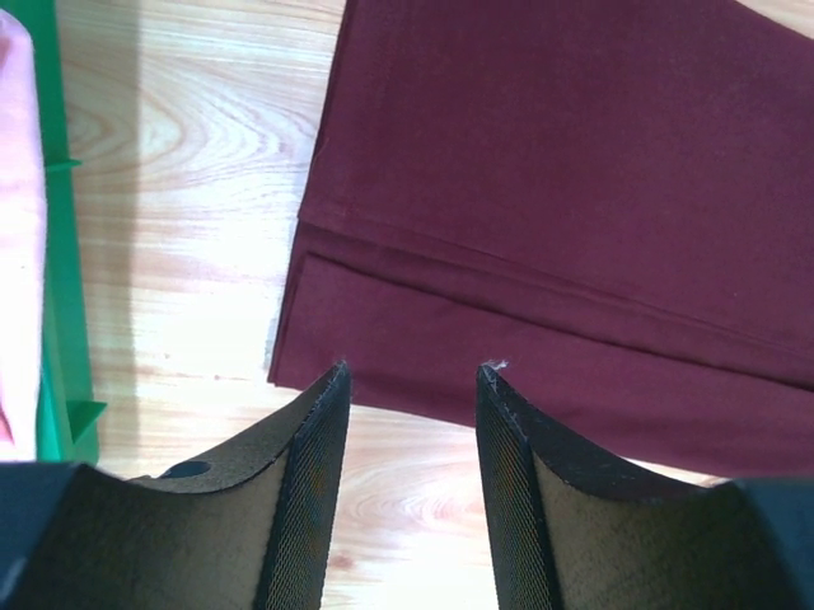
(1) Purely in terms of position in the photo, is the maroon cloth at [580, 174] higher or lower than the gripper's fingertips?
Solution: higher
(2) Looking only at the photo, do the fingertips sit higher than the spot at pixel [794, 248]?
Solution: no
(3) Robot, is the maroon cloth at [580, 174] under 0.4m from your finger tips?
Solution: yes
